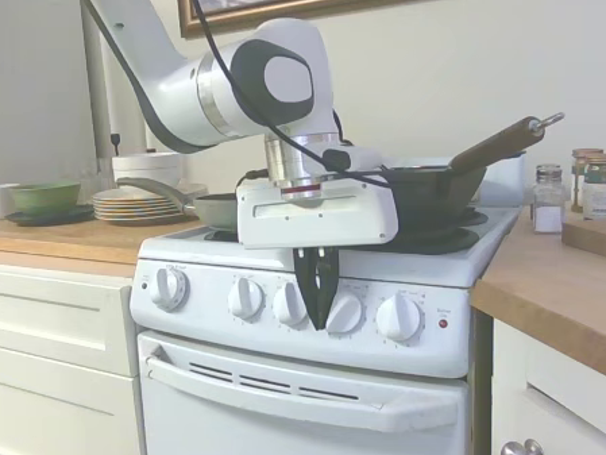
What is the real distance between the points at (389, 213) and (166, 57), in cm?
28.8
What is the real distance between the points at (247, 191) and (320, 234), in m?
0.11
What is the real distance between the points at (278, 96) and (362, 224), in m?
0.16
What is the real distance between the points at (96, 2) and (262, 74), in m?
0.17
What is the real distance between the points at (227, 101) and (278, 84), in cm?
5.2
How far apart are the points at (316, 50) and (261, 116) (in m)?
0.13
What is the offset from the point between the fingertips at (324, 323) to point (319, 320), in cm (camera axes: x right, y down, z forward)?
-0.6, -0.4, -0.5
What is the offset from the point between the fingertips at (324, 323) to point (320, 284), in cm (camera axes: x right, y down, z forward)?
-0.5, -4.8, -1.6
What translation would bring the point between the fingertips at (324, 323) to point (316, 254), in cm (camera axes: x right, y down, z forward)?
-1.0, -8.2, -1.7
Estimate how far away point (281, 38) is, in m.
0.55
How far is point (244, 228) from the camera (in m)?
0.65
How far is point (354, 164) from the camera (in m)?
0.55
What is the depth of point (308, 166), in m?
0.57
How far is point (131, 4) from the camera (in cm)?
52.4
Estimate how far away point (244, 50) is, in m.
0.50
